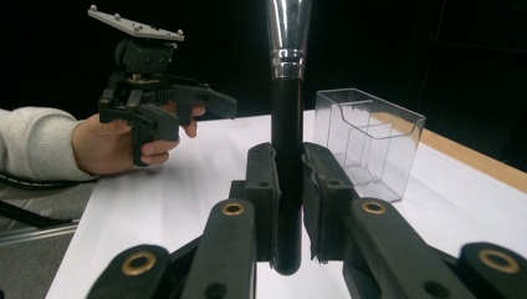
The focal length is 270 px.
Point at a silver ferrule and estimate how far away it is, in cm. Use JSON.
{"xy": [286, 31], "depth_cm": 8.1}
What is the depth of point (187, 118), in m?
0.337
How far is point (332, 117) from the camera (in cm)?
32.7
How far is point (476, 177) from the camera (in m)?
0.359
